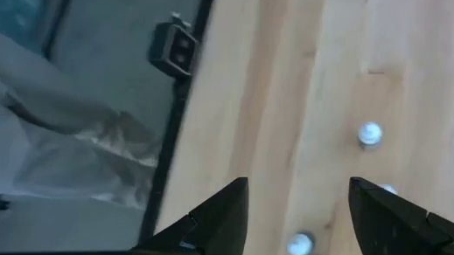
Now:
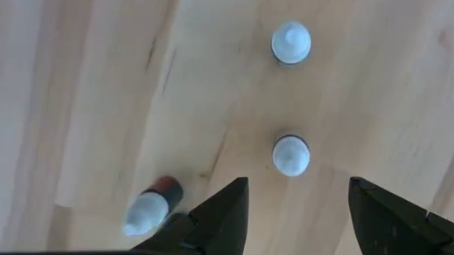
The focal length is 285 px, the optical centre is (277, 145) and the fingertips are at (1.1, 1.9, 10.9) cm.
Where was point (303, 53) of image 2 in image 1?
[378, 137]
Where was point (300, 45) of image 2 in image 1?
[375, 132]
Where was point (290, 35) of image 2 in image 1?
[368, 127]
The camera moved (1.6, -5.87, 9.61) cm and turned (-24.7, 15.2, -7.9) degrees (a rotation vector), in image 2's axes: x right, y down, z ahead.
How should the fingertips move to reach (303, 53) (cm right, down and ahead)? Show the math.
Same point in image 1: (378, 137)
Lens distortion: small
Without the rotation = (378, 137) rotated by (24.7, -15.2, 7.9) degrees = (312, 18)
Disparity in y = 18 - 53 = -35 px
Pixels from centre = 18 - 145 = -127 px
Depth = (focal length * move down - pixels from centre * move ahead) / disparity = (285 * (-5.87) - (-127) * 9.61) / (-35) = (-1672.95 - (-1220.47)) / (-35) = -452.48 / (-35) = 12.9 cm
Right of the camera = (x - centre x) * depth / focal length = (303 - 277) * 12.9 / 285 = 1.2 cm
Down from the camera = (y - centre y) * depth / focal length = (53 - 145) * 12.9 / 285 = -4.2 cm
Offset = (right, down, depth) - fingertips = (1.2, -4.2, 12.9) - (1.1, 1.9, 10.9) = (0.1, -6.1, 2.0) cm
Would closing now pinch that exact spot? no
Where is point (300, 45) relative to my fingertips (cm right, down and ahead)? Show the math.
Same point in image 1: (375, 132)
Lens distortion: small
Without the rotation = (375, 132) rotated by (24.7, -15.2, 7.9) degrees = (311, 12)
Disparity in y = 12 - 45 = -33 px
Pixels from centre = 12 - 145 = -133 px
Depth = (focal length * move down - pixels from centre * move ahead) / disparity = (285 * (-5.87) - (-133) * 9.61) / (-33) = (-1672.95 - (-1278.13)) / (-33) = -394.82 / (-33) = 12.0 cm
Right of the camera = (x - centre x) * depth / focal length = (300 - 277) * 12.0 / 285 = 1.0 cm
Down from the camera = (y - centre y) * depth / focal length = (45 - 145) * 12.0 / 285 = -4.2 cm
Offset = (right, down, depth) - fingertips = (1.0, -4.2, 12.0) - (1.1, 1.9, 10.9) = (-0.1, -6.1, 1.1) cm
Would closing now pinch that exact spot? no
